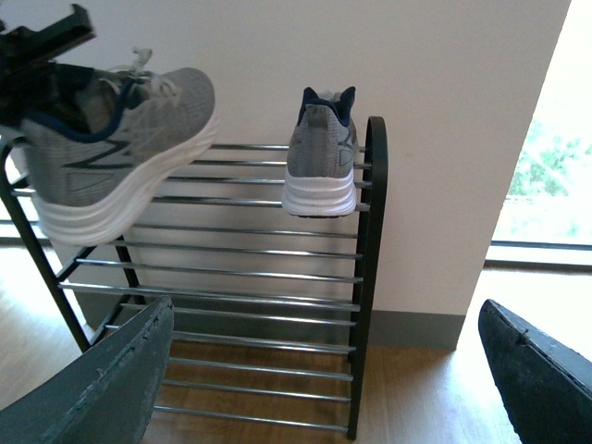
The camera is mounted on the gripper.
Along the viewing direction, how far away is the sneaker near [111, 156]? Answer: 30.4 centimetres
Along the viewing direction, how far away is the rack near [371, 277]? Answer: 48.7 centimetres
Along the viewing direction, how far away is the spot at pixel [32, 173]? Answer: 29.5 centimetres
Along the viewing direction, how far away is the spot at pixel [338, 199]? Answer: 38.1 centimetres
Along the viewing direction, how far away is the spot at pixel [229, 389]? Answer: 79.3 centimetres
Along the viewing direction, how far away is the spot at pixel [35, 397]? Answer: 6.3 centimetres
